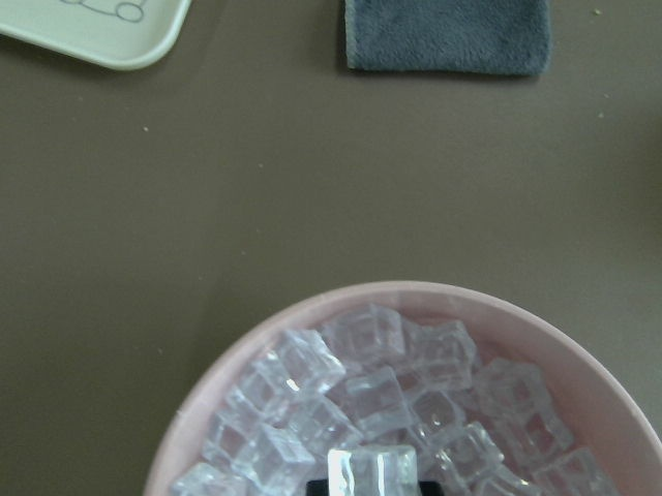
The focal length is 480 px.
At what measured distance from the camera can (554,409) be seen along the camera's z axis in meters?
0.213

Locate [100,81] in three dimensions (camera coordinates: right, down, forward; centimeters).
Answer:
(-14.6, -10.4, 30.1)

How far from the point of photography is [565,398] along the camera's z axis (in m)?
0.207

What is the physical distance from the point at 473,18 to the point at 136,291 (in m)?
0.263

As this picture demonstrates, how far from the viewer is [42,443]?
27.2cm

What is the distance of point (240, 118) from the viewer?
29.7 centimetres

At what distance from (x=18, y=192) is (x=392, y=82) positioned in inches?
9.47

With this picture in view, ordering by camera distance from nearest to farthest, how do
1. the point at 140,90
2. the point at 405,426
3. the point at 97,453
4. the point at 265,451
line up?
the point at 265,451, the point at 405,426, the point at 97,453, the point at 140,90

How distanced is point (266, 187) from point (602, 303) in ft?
0.685

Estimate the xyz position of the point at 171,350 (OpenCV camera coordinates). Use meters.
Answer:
(-0.094, 0.061, 0.278)

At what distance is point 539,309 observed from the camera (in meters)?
0.277

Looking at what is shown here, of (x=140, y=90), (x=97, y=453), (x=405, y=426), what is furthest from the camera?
(x=140, y=90)

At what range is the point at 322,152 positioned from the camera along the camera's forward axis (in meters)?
0.293

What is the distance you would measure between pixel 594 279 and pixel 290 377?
0.626ft

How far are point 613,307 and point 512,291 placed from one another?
2.30 inches

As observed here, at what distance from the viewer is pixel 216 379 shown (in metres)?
0.185

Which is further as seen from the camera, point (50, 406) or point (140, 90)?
point (140, 90)

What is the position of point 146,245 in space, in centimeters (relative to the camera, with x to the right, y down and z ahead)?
(-11.1, -0.1, 28.7)

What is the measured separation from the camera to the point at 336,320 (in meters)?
0.213

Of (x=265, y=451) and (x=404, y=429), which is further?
(x=404, y=429)

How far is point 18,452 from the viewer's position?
27.2 cm

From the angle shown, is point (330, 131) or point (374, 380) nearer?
point (374, 380)

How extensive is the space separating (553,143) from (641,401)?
0.157 m
